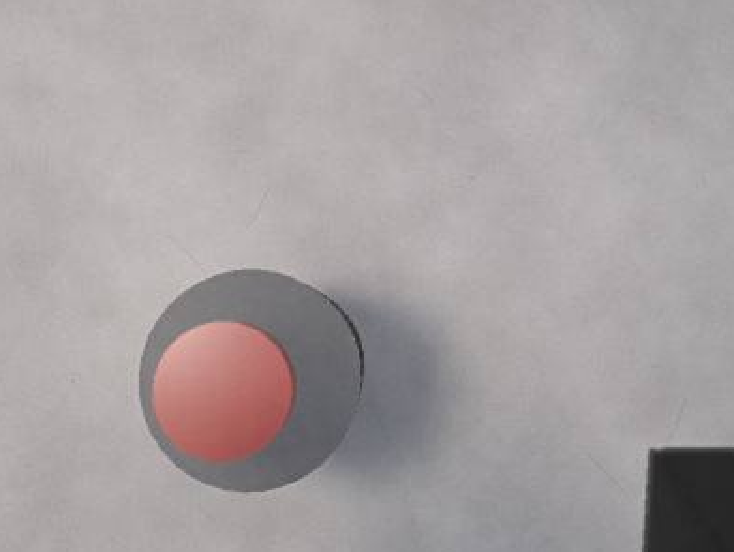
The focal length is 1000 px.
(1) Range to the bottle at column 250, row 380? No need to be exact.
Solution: 9 inches
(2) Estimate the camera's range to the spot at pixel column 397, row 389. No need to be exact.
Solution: 15 inches
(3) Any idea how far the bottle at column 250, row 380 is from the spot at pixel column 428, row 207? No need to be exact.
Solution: 7 inches
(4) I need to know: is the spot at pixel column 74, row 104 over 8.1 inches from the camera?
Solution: yes
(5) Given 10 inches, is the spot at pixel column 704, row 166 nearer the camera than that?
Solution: no
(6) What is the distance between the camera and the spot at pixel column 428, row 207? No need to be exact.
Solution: 15 inches
